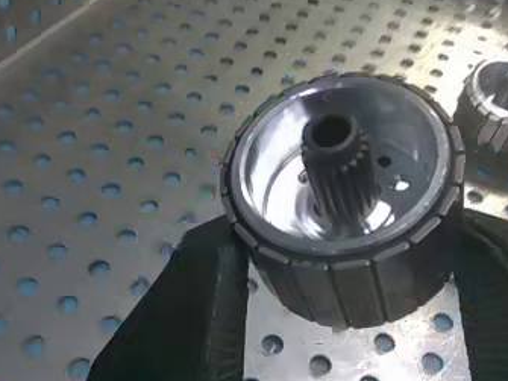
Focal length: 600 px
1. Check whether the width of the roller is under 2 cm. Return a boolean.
false
